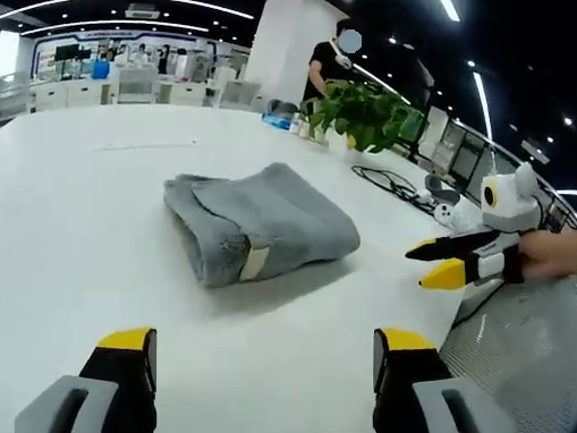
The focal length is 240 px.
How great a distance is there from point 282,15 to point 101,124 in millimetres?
3678

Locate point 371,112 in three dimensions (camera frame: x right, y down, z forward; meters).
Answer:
(0.267, -0.331, 0.687)

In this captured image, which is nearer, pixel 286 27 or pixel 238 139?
pixel 238 139

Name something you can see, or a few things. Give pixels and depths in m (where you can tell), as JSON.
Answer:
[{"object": "person", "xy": [330, 61], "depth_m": 1.505}, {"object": "potted green plant", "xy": [365, 112], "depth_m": 0.696}, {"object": "white table", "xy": [58, 242]}, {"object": "grey towel", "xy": [261, 221], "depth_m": 0.225}]

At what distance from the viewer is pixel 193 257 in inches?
8.78

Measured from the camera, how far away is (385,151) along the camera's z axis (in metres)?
1.574

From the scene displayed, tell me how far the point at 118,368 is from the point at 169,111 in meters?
0.933

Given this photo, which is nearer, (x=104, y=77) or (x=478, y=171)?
(x=104, y=77)

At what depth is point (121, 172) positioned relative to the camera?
31.3cm

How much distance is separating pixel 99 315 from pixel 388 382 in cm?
19.5

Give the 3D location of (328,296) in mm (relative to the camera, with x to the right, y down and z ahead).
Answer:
(42, 82, 237)

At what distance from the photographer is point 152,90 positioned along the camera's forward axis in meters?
2.089

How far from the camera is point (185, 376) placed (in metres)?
0.125

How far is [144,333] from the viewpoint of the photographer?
8.2 cm

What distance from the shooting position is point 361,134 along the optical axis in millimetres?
707

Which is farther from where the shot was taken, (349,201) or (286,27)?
(286,27)

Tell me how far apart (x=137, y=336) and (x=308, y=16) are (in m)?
3.913

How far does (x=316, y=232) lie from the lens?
24.8cm
